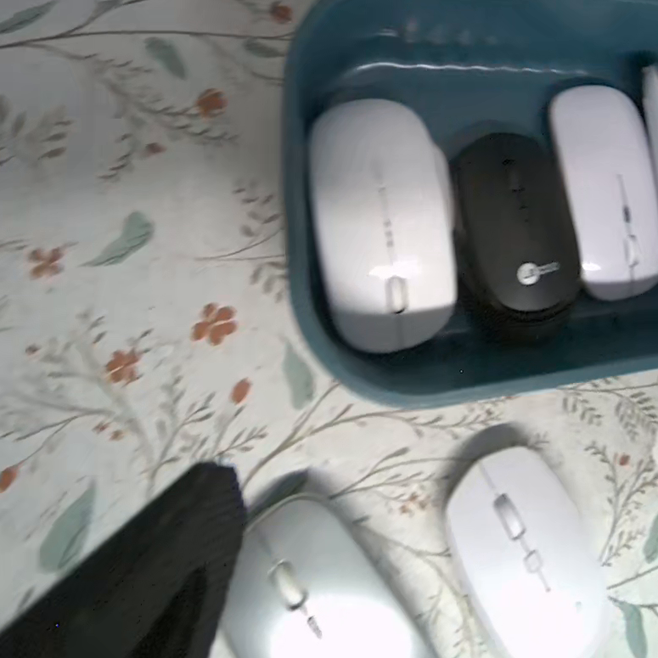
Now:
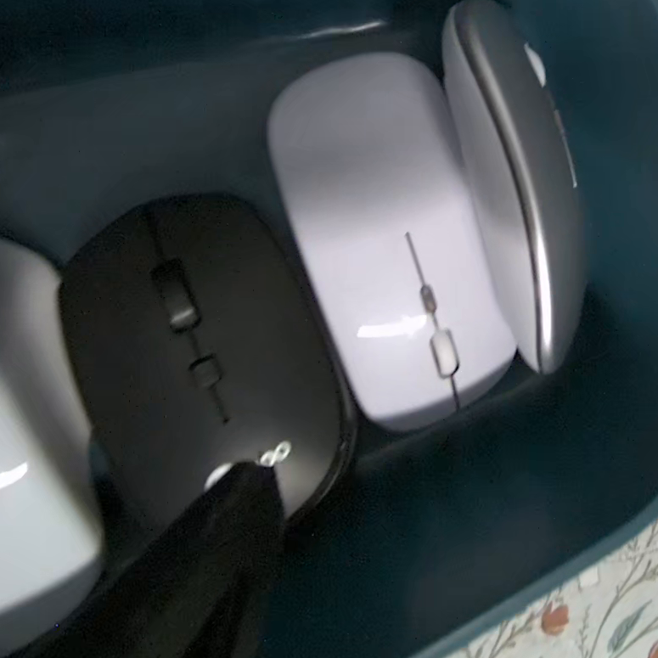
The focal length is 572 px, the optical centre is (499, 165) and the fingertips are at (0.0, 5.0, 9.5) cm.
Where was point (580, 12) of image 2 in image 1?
out of view
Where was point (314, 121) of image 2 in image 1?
[573, 112]
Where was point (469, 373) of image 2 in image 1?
[641, 270]
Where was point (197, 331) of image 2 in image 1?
[521, 193]
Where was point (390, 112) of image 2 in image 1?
[611, 116]
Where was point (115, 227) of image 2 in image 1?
[479, 142]
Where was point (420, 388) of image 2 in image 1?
[615, 270]
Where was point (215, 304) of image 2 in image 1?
[528, 184]
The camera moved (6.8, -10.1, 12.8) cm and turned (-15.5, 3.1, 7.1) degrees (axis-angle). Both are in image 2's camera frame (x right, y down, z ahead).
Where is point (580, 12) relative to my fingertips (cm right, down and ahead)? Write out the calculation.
Same point in image 1: out of view, so can't triangulate
Depth by eye ≈ 17.5 cm
Right of the camera ≈ 2.5 cm
Down from the camera ≈ -4.4 cm
From the fingertips = (right, down, depth) − fingertips = (2.5, -4.4, 17.5) − (0.0, 5.0, 9.5) = (2.5, -9.4, 8.0) cm
Between the fingers? no
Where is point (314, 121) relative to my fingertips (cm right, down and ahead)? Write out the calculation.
Same point in image 1: (573, 112)
Lens distortion: small
With the camera's turn undone = (573, 112) rotated by (15.5, -3.1, -7.1) degrees = (528, -59)
Shift in x = 528 − 314 = 214 px
Pixels from centre = 528 − 499 = 29 px
Depth = (focal length × move right − pixels from centre × move ahead) / shift = (572 × 6.8 − 29 × 12.8) / 214 = (3889.6 − 371.2) / 214 = 3518.4 / 214 = 16.4 cm
Right of the camera = (x − centre x) × depth / focal length = (314 − 499) × 16.4 / 572 = -5.3 cm
Down from the camera = (y − centre y) × depth / focal length = (121 − 165) × 16.4 / 572 = -1.3 cm
From the fingertips = (right, down, depth) − fingertips = (-5.3, -1.3, 16.4) − (0.0, 5.0, 9.5) = (-5.3, -6.3, 6.9) cm
Between the fingers? no
